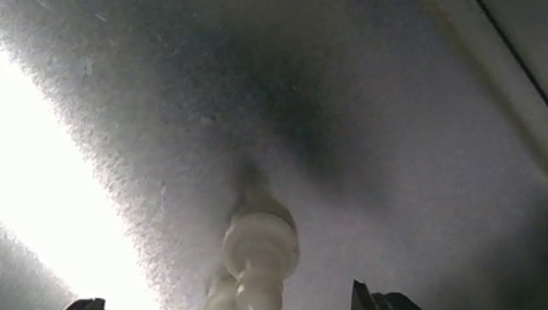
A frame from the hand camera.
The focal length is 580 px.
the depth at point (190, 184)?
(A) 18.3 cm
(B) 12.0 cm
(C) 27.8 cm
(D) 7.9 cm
B

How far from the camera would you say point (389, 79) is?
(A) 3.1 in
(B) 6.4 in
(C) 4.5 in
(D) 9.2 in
C

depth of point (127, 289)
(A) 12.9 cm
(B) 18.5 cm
A

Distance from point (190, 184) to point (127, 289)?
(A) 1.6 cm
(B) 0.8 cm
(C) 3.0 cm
C

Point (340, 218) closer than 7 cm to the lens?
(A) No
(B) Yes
A

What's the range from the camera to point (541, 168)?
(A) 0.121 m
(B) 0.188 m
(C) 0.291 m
A

